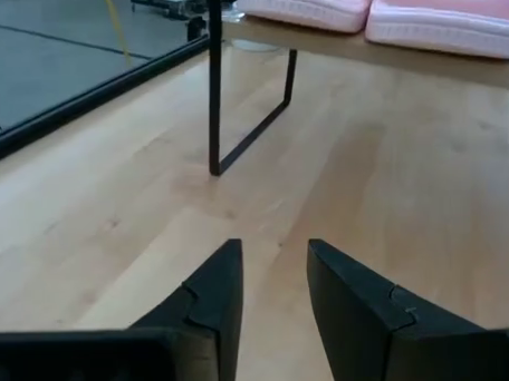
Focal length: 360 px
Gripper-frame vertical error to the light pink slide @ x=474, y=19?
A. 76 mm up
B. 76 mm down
A.
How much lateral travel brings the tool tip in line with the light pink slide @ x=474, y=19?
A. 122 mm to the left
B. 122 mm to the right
B.
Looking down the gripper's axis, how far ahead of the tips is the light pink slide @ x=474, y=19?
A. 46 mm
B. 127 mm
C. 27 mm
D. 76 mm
B.
